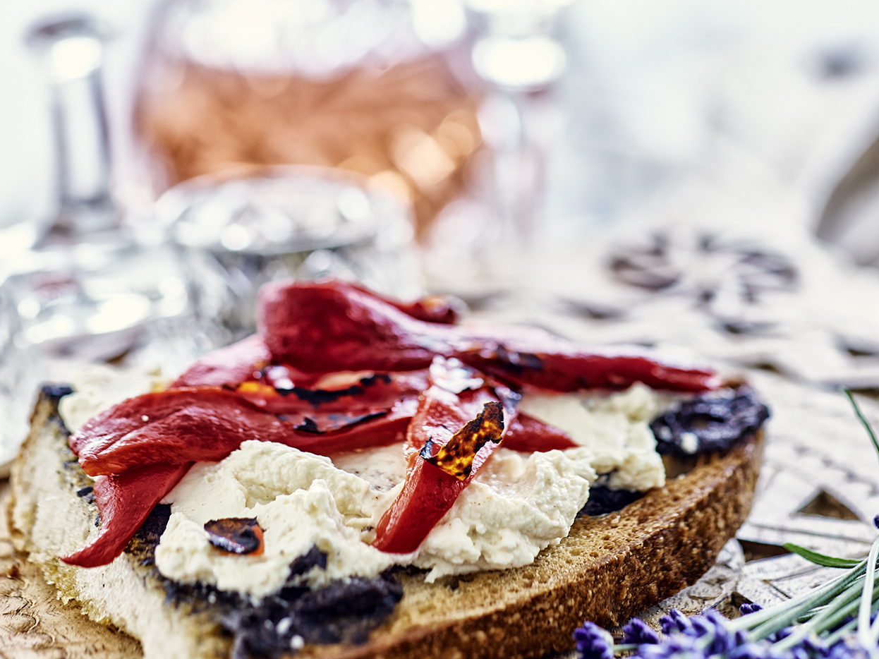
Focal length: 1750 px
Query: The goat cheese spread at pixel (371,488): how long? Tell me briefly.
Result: 9.4 cm, roughly.
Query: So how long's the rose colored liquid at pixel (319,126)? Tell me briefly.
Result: It's 8.8 cm long.
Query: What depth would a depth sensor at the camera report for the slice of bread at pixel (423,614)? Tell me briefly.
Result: It's roughly 27.3 cm from the lens.
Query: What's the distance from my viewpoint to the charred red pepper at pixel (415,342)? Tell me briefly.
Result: The camera is 31.7 cm from the charred red pepper at pixel (415,342).
